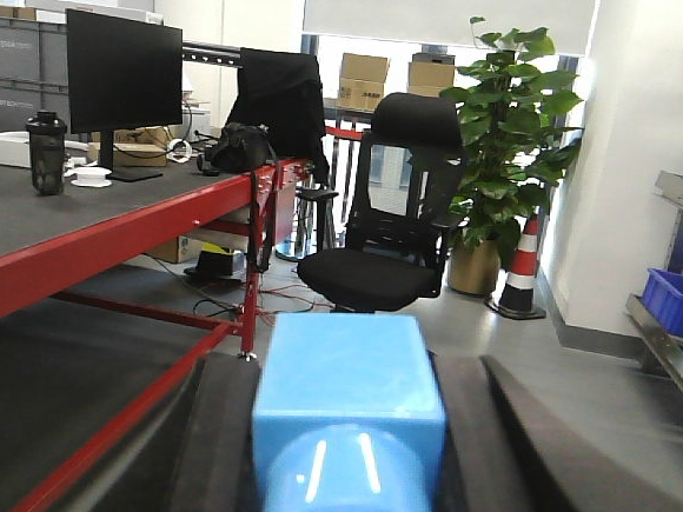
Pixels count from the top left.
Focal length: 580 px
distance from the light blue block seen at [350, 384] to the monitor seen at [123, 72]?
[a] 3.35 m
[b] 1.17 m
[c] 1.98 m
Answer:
c
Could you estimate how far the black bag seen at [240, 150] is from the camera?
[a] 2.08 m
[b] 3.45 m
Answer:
a
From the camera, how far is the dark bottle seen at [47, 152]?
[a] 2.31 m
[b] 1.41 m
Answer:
b
